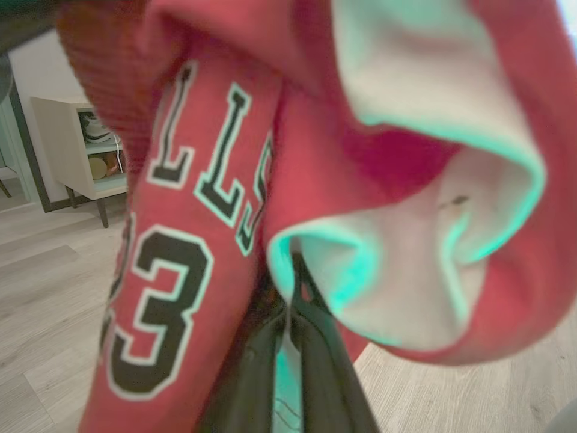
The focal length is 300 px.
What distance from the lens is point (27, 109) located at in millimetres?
1203

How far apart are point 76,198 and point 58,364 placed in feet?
3.343

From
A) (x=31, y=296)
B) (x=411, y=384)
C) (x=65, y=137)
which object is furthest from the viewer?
(x=65, y=137)

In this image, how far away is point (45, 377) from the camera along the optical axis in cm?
65.4

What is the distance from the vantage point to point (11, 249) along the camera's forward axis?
1.100 metres

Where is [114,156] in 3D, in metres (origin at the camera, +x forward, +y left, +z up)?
(1.360, 0.791, 0.274)

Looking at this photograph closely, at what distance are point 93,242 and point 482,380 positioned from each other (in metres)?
1.361

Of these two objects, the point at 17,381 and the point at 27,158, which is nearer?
the point at 17,381

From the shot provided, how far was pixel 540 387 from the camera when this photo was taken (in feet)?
2.371

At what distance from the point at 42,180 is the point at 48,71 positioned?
470 mm

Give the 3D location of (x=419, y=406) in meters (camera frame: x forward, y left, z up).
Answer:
(0.662, -0.290, -0.420)

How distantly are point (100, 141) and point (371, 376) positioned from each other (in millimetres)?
1347

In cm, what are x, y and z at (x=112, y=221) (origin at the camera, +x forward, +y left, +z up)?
(135.6, 79.9, -2.2)

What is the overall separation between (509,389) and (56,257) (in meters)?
1.450

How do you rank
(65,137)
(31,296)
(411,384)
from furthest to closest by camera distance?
(65,137) > (31,296) > (411,384)

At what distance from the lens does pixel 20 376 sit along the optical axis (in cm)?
65.4

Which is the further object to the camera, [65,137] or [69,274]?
[65,137]

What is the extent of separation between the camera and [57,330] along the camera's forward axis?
0.775 meters

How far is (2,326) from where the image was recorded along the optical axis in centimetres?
77.6

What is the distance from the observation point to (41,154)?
51.31 inches

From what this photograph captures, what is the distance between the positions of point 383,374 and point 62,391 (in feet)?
2.361

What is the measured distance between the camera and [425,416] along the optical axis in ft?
2.101

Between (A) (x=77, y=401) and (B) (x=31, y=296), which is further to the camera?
(B) (x=31, y=296)
